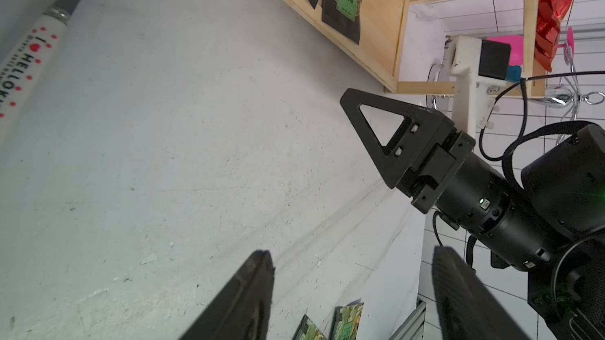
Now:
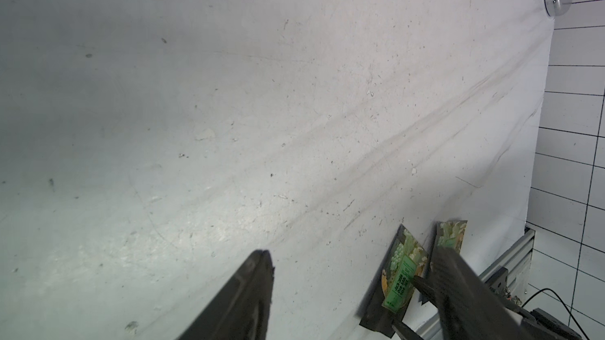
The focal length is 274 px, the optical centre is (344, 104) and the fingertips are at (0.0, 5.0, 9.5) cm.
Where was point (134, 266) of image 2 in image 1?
out of view
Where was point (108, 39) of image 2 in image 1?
[90, 194]
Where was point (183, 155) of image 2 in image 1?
[128, 279]
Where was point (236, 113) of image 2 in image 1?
[177, 237]
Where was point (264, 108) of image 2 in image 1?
[201, 229]
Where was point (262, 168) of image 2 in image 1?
[191, 281]
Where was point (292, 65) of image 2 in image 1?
[228, 191]
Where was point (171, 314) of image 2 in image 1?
out of view
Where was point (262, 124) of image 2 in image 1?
[197, 243]
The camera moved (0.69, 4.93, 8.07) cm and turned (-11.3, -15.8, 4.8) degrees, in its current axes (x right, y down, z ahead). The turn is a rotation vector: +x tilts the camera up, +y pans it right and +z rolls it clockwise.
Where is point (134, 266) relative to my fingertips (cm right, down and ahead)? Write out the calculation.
In image 1: out of view, so can't triangulate
Depth by eye: about 13.1 cm
Right of the camera: about -10.1 cm
Down from the camera: about 7.3 cm
Offset = (right, down, depth) - fingertips = (-10.1, 7.3, 13.1) - (0.0, 5.0, 9.5) = (-10.1, 2.3, 3.6) cm
Between the fingers? no
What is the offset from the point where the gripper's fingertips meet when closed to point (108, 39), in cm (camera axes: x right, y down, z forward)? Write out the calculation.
In image 1: (90, 194)
Lens distortion: small
Without the rotation = (90, 194) rotated by (11.3, 15.8, -4.8) degrees = (216, 140)
Parallax in x = 216 - 108 = 108 px
Pixels from centre = 216 - 344 = -128 px
Depth = (focal length * move right - pixels from centre * move ahead) / parallax = (274 * 0.69 - (-128) * 8.07) / 108 = (189.06 - (-1032.96)) / 108 = 1222.02 / 108 = 11.3 cm
Right of the camera: about -9.8 cm
Down from the camera: about -2.5 cm
Offset = (right, down, depth) - fingertips = (-9.8, -2.5, 11.3) - (0.0, 5.0, 9.5) = (-9.8, -7.5, 1.8) cm
Between the fingers? no
